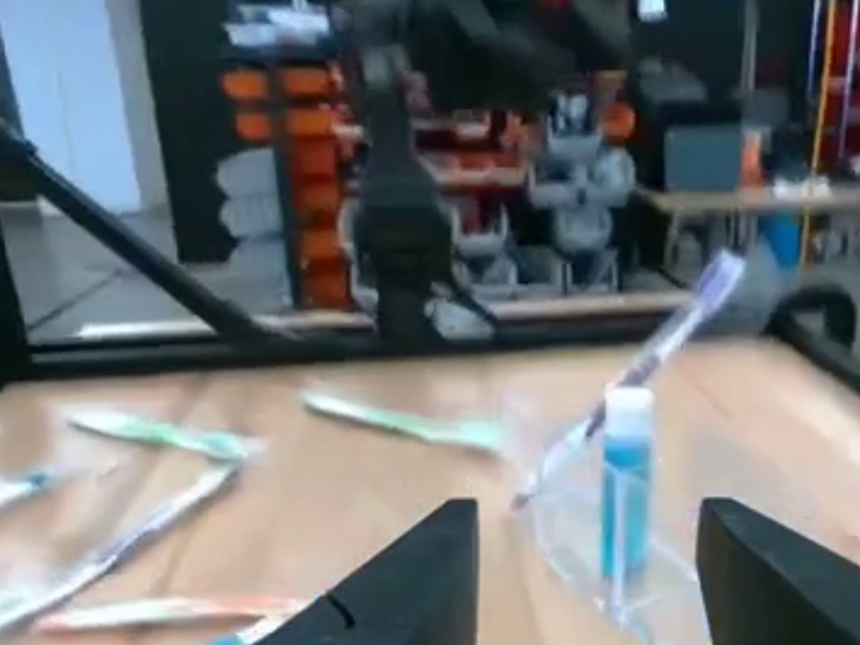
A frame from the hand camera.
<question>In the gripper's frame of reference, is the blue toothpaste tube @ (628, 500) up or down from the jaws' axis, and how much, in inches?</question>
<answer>Down 4.6 inches</answer>
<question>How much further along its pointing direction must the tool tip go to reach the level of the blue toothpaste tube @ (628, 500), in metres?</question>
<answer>About 0.226 metres</answer>
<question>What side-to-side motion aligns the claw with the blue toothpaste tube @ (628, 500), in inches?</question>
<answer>Right 1.7 inches</answer>
